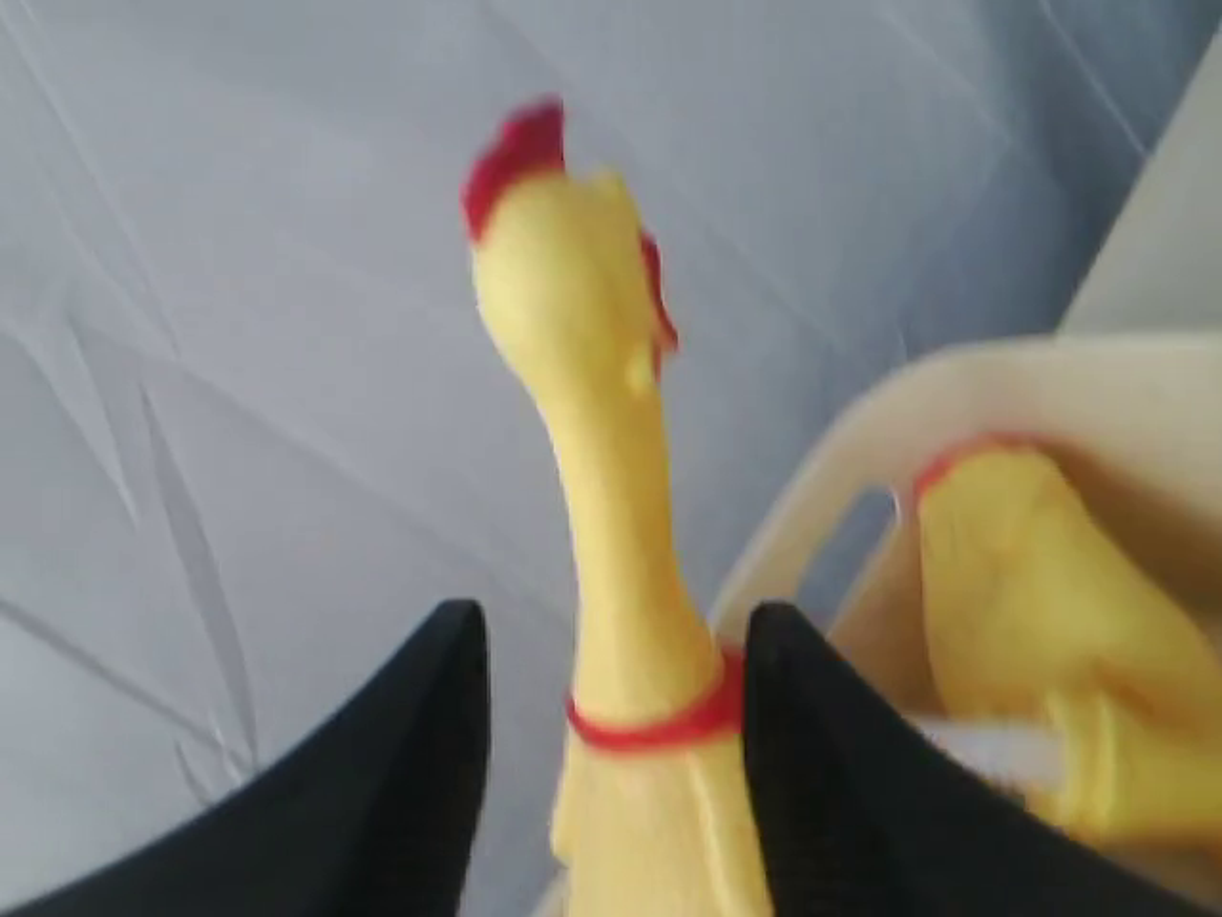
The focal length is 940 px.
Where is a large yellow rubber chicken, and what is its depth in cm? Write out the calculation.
Location: (1051, 629)
Edges: (1009, 716), (1158, 587)
Span in pixels = sqrt((1158 - 1009)^2 + (716 - 587)^2) = 197 px
Physical span ≈ 6.4 cm
Distance from the camera = focal length * physical span / span in pixels = 940 * 6.4 / 197 = 30.5 cm
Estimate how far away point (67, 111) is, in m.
0.389
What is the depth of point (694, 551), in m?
0.555
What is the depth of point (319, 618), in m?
0.433
